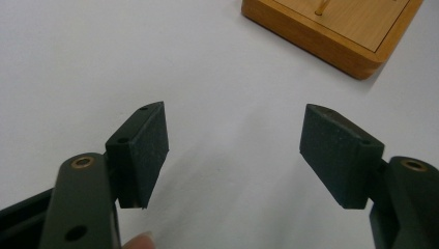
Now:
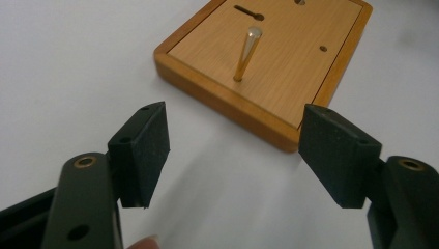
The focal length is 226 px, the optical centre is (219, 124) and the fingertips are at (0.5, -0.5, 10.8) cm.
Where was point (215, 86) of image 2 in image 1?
[300, 17]
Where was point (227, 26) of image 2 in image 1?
out of view
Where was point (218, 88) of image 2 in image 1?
[303, 18]
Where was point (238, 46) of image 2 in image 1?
out of view
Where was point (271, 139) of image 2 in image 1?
[347, 64]
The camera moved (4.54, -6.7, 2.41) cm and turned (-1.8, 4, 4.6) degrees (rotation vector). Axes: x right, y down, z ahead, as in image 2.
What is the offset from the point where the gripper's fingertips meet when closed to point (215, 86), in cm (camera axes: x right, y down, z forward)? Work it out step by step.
In image 1: (300, 17)
Lens distortion: small
Without the rotation = (300, 17) rotated by (1.8, -4, -4.6) degrees = (275, 5)
Disparity in y = 5 - 86 = -81 px
Pixels from centre = 5 - 124 = -119 px
Depth = (focal length · move down - pixels from centre · move ahead) / disparity = (226 · (-6.7) - (-119) · 2.41) / (-81) = (-1514.2 - (-286.79)) / (-81) = -1227.41 / (-81) = 15.2 cm
Right of the camera = (x - centre x) · depth / focal length = (215 - 219) · 15.2 / 226 = -0.3 cm
Down from the camera = (y - centre y) · depth / focal length = (86 - 124) · 15.2 / 226 = -2.6 cm
From the fingertips = (right, down, depth) - fingertips = (-0.3, -2.6, 15.2) - (0.5, -0.5, 10.8) = (-0.8, -2.1, 4.4) cm
If I closed now, would that point be between the fingertips? no
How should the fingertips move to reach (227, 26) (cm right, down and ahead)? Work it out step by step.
In image 1: out of view, so can't triangulate
Depth by eye ≈ 17.5 cm
Right of the camera = (x - centre x) · depth / focal length = (227 - 219) · 17.5 / 226 = 0.6 cm
Down from the camera = (y - centre y) · depth / focal length = (26 - 124) · 17.5 / 226 = -7.6 cm
From the fingertips = (right, down, depth) - fingertips = (0.6, -7.6, 17.5) - (0.5, -0.5, 10.8) = (0.1, -7.1, 6.7) cm
If I closed now, would that point be between the fingertips? no
